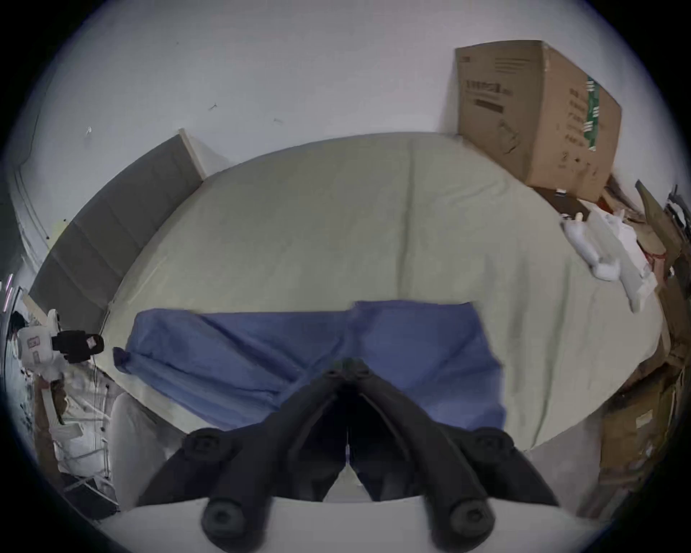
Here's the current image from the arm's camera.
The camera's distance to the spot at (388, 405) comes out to 6.0 cm.
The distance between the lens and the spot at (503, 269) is 26.8 cm.
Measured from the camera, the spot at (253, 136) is 85.9 cm away.
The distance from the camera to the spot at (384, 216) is 38.7 cm.
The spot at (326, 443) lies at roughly 6.2 cm from the camera.
